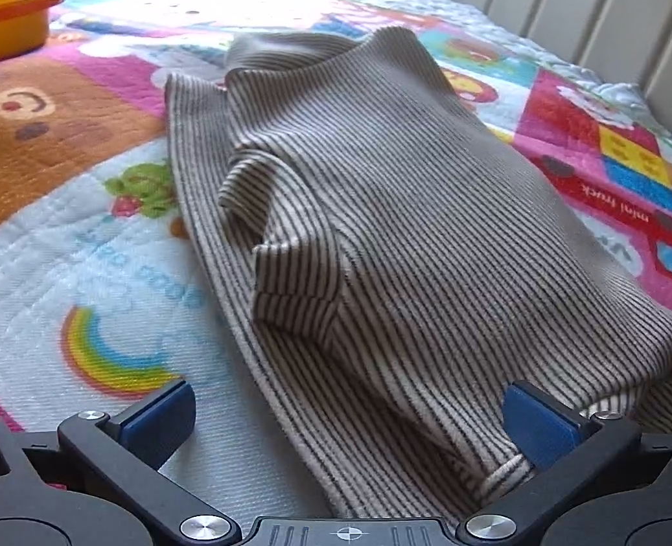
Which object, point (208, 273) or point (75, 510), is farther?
point (208, 273)

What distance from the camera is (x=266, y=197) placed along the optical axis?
7.50 inches

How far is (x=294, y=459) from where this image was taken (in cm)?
14.0

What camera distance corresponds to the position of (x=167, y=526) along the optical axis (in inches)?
2.47

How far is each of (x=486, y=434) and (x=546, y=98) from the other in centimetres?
50.7

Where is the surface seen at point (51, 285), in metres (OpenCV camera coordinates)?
(-0.113, 0.005, 0.168)

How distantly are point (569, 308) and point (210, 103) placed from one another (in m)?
0.219

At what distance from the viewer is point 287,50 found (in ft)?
0.928

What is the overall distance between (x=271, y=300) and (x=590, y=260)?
0.129m

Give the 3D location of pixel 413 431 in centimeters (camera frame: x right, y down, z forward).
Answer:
(2.4, 4.9, 14.4)

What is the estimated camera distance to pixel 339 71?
280 mm

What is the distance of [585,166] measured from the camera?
39.1 centimetres

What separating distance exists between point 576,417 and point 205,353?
120 mm

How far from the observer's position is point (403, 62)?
302 millimetres

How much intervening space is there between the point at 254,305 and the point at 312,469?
0.059 metres

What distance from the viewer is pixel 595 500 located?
6.3 centimetres

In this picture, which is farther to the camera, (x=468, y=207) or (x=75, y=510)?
(x=468, y=207)

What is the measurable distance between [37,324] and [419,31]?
713mm

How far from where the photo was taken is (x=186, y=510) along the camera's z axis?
0.067 m

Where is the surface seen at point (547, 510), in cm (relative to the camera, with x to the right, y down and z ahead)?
(3.3, 3.8, 6.5)

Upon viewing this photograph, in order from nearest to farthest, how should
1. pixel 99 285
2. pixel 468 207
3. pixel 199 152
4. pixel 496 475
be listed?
pixel 496 475
pixel 99 285
pixel 468 207
pixel 199 152

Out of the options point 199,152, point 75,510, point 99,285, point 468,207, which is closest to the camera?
point 75,510

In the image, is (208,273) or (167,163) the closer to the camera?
(208,273)
